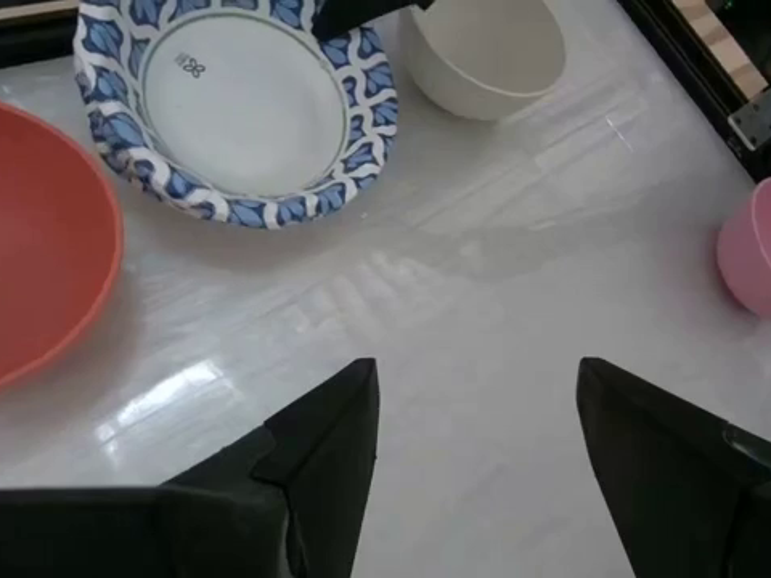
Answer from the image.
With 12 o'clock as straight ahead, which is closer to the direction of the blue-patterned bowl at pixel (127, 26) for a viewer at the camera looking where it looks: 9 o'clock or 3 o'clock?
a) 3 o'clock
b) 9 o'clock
b)
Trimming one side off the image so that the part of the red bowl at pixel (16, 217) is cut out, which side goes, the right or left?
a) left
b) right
a)
